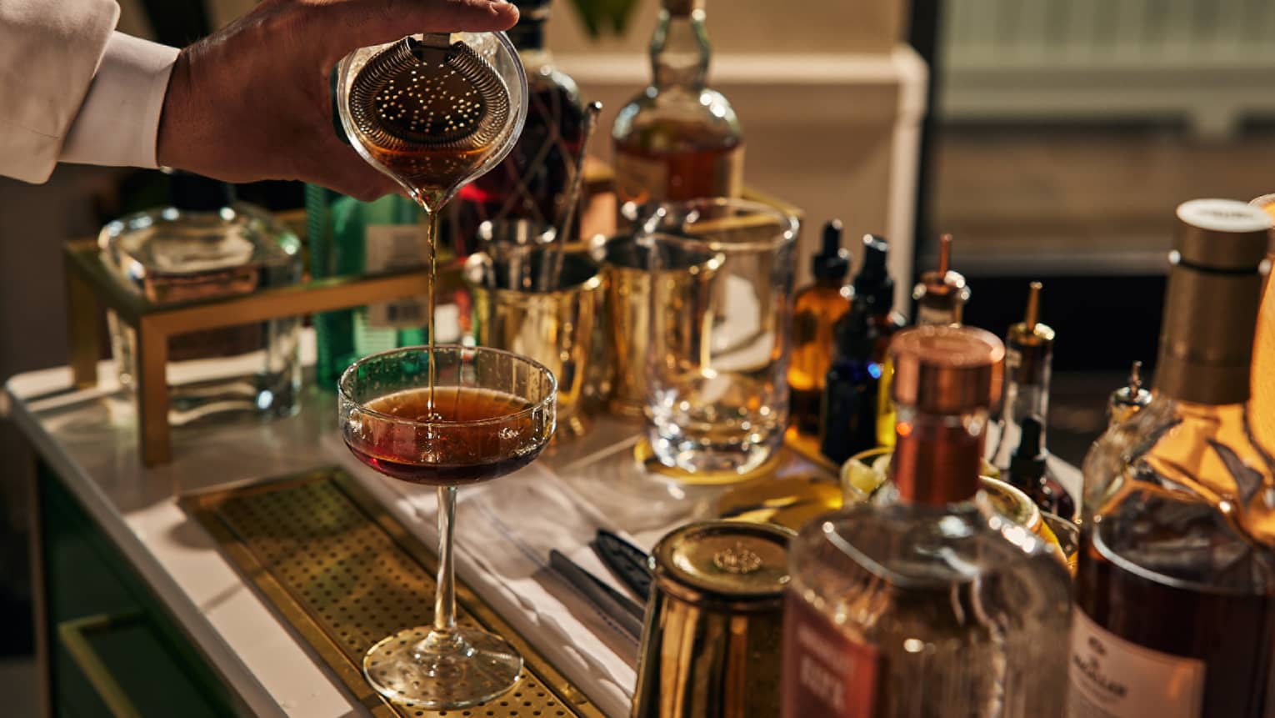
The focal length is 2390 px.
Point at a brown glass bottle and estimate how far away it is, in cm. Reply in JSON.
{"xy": [816, 329], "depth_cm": 130.9}
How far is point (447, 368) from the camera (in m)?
1.100
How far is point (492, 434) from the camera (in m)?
1.035
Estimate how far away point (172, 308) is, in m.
1.282
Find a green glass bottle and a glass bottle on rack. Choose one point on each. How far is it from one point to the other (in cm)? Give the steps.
Green glass bottle: pixel (362, 254), depth ≈ 136.6 cm
Glass bottle on rack: pixel (208, 272), depth ≈ 131.3 cm
Offset in the image plane ≈ 8.0 cm
Depth offset = 136.6 - 131.3 = 5.3 cm
Total distance = sqrt(offset in the image plane^2 + depth offset^2) = sqrt(8.0^2 + 5.3^2) = 9.6 cm
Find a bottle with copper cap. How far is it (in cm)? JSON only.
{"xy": [1033, 409], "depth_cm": 116.5}
